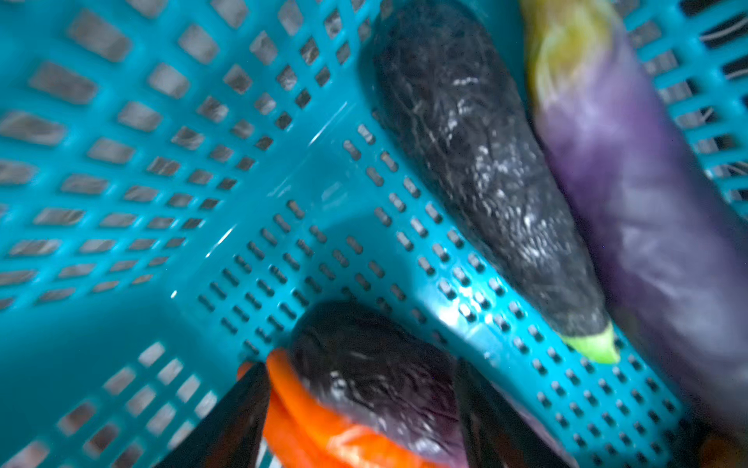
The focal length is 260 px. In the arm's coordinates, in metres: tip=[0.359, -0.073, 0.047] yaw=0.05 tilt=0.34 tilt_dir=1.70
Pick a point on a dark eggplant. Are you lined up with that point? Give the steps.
Dark eggplant: pixel (384, 344)
Going straight down, the gripper lands at: (358, 371)
Offset right in the image ≈ 0.010 m
Offset up in the image ≈ 0.004 m
Image right, in the arm's axes = (cos(yaw), sin(yaw)) = (cos(0.05), sin(0.05)) = (0.999, 0.050)
Image up, in the arm's axes = (-sin(yaw), cos(yaw)) = (-0.050, 0.999)
Move = offset right × image right + offset up × image up = 0.010 × (0.999, 0.050) + 0.004 × (-0.050, 0.999) = (0.010, 0.004) m
Target = tip + move = (0.359, -0.073) + (0.010, 0.004) = (0.369, -0.069) m
Length of the move = √(0.010² + 0.004²) = 0.011 m
Lined up (within 0.02 m)? 0.011 < 0.02, so yes
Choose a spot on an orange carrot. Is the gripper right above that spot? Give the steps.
Orange carrot: pixel (291, 405)
Going straight down, the gripper lands at: (358, 371)
Offset right in the image ≈ -0.028 m
Offset up in the image ≈ -0.020 m
Image right, in the arm's axes = (cos(yaw), sin(yaw)) = (cos(0.05), sin(0.05)) = (0.999, 0.050)
Image up, in the arm's axes = (-sin(yaw), cos(yaw)) = (-0.050, 0.999)
Move = offset right × image right + offset up × image up = -0.028 × (0.999, 0.050) + (-0.020) × (-0.050, 0.999) = (-0.027, -0.021) m
Target = tip + move = (0.359, -0.073) + (-0.027, -0.021) = (0.332, -0.094) m
Length of the move = √((-0.027)² + (-0.021)²) = 0.034 m
Lined up (within 0.02 m)? 0.034 ≥ 0.02, so no
